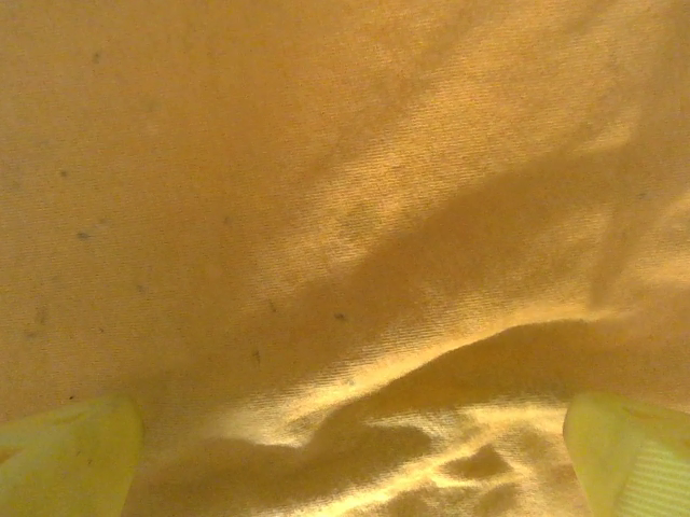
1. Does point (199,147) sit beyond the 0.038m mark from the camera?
yes
